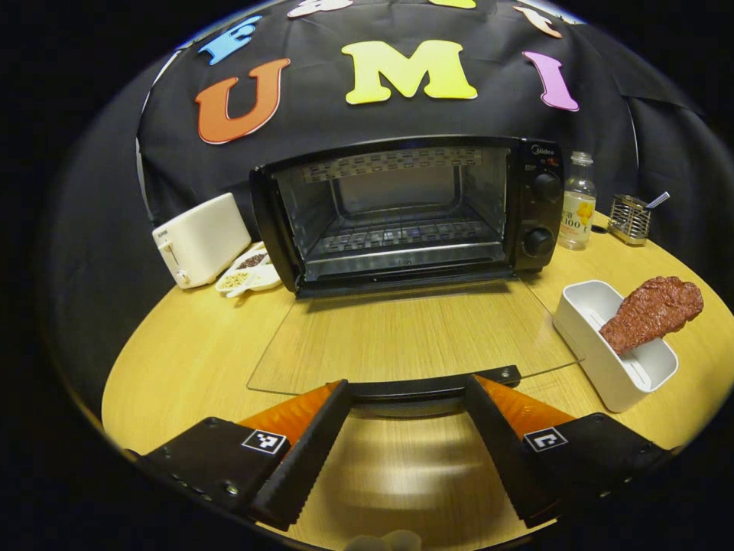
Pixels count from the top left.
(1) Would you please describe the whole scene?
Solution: A black toaster oven stands on a light wooden table with its glass door open, between a white toaster on the left and a clear bottle and a metal holder on the right. A white container with a brownish-red piece that looks like meat sits at the right, and a dish of small food-like pieces is beside the toaster. Colourful letters decorate the black cloth behind, and a gripper's two fingers reach in from the bottom.
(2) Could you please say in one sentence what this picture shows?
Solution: A gripper with black and orange fingers faces an open toaster oven on a wooden table, with a few other kitchen items around it and colourful letters on a dark backdrop.
(3) Which sits closer to the camera, the point at (306,404) or the black electric oven at (405,215), in this frame?
Solution: The closer one is the point at (306,404).
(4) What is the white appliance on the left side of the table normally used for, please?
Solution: Toasting slices of bread.
